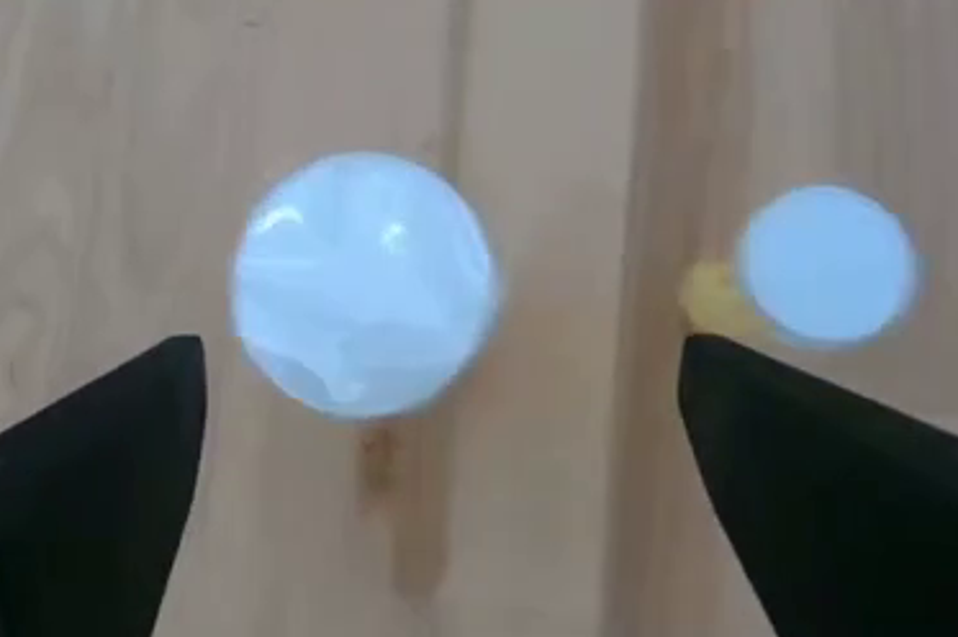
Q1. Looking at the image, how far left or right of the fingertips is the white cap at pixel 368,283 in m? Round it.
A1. 0.01 m left.

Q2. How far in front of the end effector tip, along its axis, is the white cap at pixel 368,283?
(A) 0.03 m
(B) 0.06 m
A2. A

